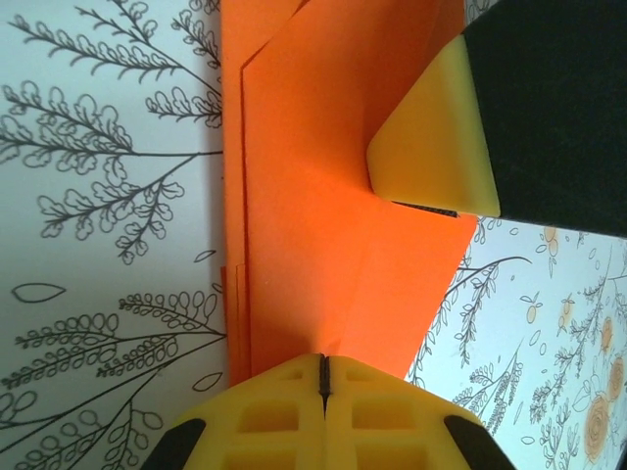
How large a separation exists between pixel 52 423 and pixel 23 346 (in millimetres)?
15

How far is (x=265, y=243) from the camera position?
0.088 m

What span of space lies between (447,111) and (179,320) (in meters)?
0.067

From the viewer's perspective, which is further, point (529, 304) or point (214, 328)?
point (529, 304)

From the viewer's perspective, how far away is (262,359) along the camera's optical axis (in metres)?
0.089

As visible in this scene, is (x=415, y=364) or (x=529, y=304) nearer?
(x=415, y=364)

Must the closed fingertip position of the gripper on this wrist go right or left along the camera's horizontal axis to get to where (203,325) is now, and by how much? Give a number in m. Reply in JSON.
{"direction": "left", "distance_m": 0.026}

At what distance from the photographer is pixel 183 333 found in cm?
7.9

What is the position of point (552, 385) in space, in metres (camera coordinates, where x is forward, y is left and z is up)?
(0.189, -0.117, -0.075)

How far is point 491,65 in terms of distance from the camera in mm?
65

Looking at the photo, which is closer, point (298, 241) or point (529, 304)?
point (298, 241)

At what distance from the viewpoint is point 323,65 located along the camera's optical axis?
9.6 centimetres

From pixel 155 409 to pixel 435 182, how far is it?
73mm

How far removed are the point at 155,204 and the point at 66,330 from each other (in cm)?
2.7

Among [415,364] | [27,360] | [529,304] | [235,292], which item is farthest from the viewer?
[529,304]

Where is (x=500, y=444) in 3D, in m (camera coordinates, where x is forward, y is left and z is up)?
(0.159, -0.077, -0.088)

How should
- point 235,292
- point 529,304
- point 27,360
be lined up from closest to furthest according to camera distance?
point 27,360, point 235,292, point 529,304

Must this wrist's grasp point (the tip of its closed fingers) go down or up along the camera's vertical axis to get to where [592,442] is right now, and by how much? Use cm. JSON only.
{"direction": "down", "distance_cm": 8.9}

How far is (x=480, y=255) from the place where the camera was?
0.479 feet

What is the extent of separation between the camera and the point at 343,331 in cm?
10.3

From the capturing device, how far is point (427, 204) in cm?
8.3

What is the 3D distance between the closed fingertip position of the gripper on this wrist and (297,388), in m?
0.021

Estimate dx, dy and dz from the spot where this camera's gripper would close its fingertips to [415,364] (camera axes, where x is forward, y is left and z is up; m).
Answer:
(0.031, -0.031, -0.008)

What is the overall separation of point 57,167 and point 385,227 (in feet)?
0.263

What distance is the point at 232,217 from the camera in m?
0.084

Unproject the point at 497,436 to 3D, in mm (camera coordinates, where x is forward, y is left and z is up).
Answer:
(158, -75, -84)

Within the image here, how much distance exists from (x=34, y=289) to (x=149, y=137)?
1.32 inches
